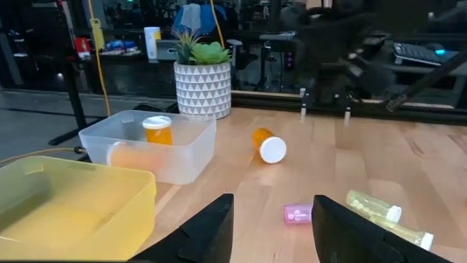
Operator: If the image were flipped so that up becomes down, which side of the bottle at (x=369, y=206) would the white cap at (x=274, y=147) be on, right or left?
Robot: Left.
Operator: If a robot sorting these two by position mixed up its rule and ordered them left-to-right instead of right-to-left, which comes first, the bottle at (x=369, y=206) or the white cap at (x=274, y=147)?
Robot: The white cap.
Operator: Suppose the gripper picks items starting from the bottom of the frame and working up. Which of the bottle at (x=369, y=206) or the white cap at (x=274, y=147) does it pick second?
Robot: The white cap.
